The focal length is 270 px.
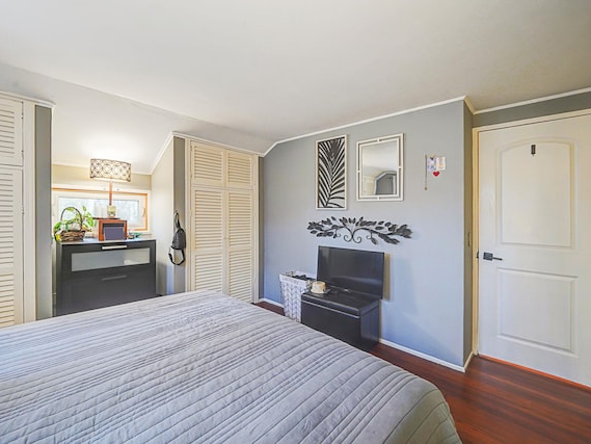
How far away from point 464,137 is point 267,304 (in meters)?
3.10

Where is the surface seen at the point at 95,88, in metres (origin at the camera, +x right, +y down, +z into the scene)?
(-1.64, -1.09, 2.14)

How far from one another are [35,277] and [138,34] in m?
2.03

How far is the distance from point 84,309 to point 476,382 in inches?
140

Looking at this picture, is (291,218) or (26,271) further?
(291,218)

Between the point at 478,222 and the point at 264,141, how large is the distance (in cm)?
269

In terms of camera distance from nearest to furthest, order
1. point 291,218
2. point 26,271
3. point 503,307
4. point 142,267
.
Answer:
point 26,271 < point 503,307 < point 142,267 < point 291,218

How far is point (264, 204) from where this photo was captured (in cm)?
401

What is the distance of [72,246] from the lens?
2472 millimetres

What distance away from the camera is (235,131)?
3281 mm

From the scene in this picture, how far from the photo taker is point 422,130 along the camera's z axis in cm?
253

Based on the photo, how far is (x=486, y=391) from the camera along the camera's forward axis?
81.6 inches

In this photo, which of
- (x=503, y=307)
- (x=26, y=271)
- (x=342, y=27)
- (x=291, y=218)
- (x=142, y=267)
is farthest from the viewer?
(x=291, y=218)

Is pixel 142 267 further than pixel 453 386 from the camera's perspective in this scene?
Yes

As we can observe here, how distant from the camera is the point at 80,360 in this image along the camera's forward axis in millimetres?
1141

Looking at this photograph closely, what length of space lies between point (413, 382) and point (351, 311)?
4.78 feet

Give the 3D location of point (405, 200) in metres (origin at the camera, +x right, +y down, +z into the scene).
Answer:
(1.07, -0.21, 2.64)

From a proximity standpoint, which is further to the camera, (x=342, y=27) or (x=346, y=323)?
(x=346, y=323)

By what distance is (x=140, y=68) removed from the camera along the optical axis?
183 cm

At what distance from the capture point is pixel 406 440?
856 millimetres

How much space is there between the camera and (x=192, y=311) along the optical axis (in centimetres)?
175

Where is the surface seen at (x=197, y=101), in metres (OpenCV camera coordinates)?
(-0.89, -1.09, 2.40)

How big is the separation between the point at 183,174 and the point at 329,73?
1975 millimetres
